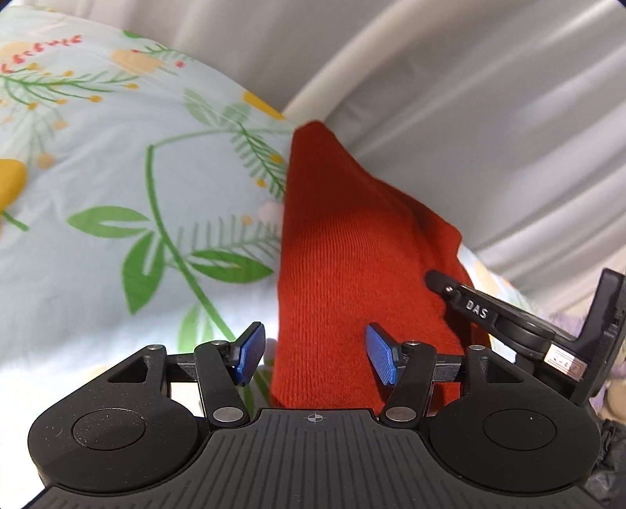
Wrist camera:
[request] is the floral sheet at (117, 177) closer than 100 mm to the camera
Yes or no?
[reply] no
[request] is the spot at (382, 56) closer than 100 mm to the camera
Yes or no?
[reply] no
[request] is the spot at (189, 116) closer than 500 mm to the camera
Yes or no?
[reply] yes
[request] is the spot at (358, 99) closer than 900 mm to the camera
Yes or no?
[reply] yes
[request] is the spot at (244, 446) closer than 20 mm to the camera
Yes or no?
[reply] no
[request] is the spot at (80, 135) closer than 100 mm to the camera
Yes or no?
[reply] no
